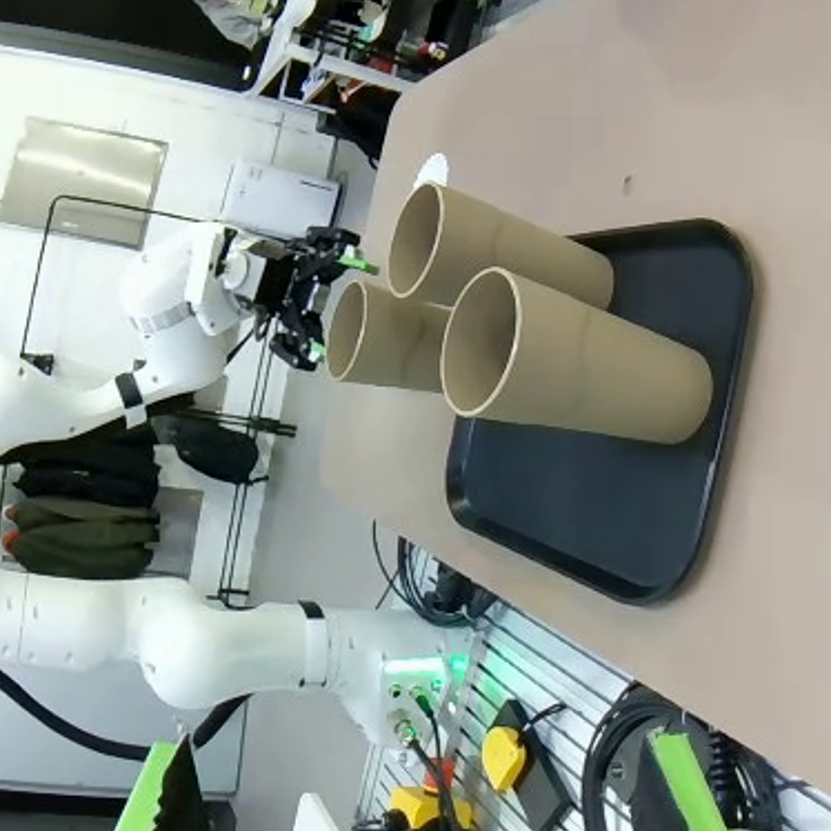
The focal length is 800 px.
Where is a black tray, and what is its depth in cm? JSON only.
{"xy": [607, 512], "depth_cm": 57.1}
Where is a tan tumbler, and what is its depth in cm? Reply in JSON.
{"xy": [534, 356], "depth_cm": 41.2}
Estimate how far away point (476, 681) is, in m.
0.973
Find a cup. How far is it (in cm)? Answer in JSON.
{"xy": [385, 338], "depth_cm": 62.3}
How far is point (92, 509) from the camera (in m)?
3.809
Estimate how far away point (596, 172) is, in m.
0.618
